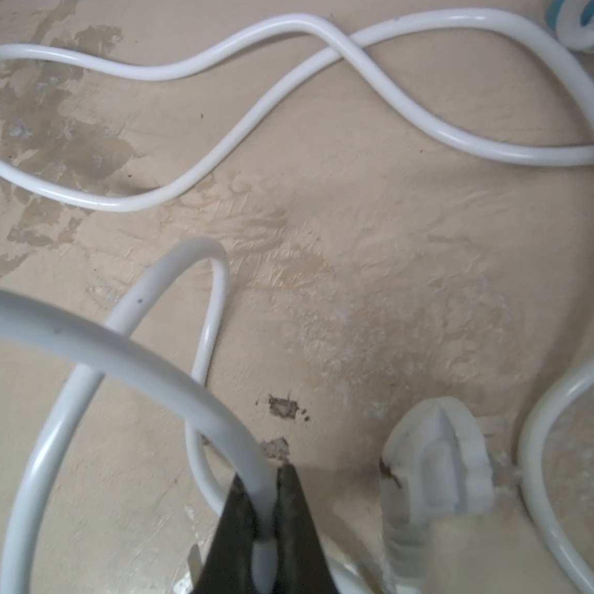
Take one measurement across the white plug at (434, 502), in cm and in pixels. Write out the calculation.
True size ≈ 3.4 cm
Edges: (381, 505), (493, 499)
Apparent size = √((493 - 381)² + (505 - 499)²) = 112 px
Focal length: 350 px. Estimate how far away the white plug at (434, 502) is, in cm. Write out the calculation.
Depth = focal length · true size / apparent size = 350 · 3.4 / 112 = 10.6 cm
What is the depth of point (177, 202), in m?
0.19
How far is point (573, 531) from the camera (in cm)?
12.2
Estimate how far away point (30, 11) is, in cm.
25.6
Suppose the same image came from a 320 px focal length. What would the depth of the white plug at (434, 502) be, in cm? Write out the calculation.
Depth = focal length · true size / apparent size = 320 · 3.4 / 112 = 9.7 cm
